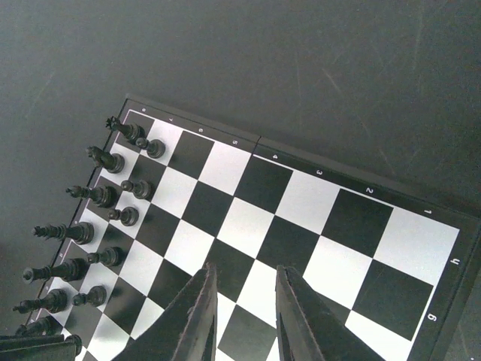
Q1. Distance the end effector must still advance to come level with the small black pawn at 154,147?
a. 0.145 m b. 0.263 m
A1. a

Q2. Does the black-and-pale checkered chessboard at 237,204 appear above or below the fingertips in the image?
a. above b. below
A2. a

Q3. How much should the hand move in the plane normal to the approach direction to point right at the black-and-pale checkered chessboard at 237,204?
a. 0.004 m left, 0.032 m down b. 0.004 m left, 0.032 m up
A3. a

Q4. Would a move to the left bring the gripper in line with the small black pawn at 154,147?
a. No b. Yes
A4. b

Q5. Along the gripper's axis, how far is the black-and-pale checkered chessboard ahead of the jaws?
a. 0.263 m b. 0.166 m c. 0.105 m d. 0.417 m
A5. c

